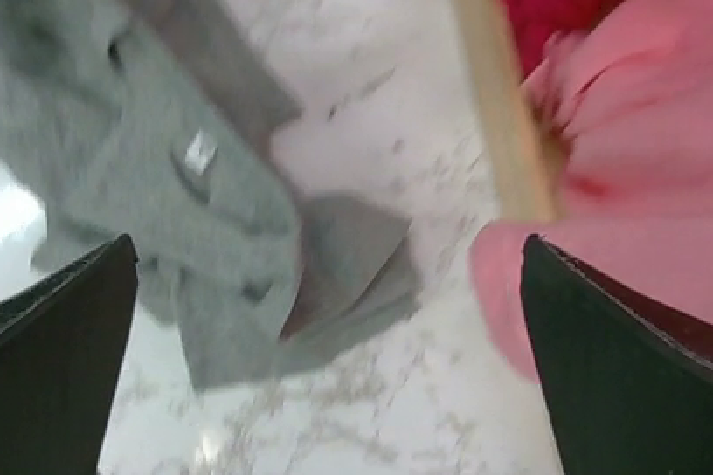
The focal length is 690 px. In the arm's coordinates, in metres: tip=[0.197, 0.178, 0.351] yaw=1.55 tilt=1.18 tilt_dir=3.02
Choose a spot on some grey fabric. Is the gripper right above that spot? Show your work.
Grey fabric: at (126, 100)
Going straight down, the gripper lands at: (221, 336)
Error right in the image ≈ -0.068 m
Error up in the image ≈ 0.141 m
Image right, in the arm's axes = (cos(yaw), sin(yaw)) = (cos(1.55), sin(1.55)) = (0.021, 1.000)
Image up, in the arm's axes = (-sin(yaw), cos(yaw)) = (-1.000, 0.021)
Move = error right · image right + error up · image up = -0.068 · (0.021, 1.000) + 0.141 · (-1.000, 0.021) = (-0.142, -0.065) m
New position = tip + move = (0.197, 0.178) + (-0.142, -0.065) = (0.055, 0.113) m
Length of the move = √((-0.142)² + (-0.065)²) = 0.156 m
Lined up (within 0.02 m)? 0.156 ≥ 0.02, so no
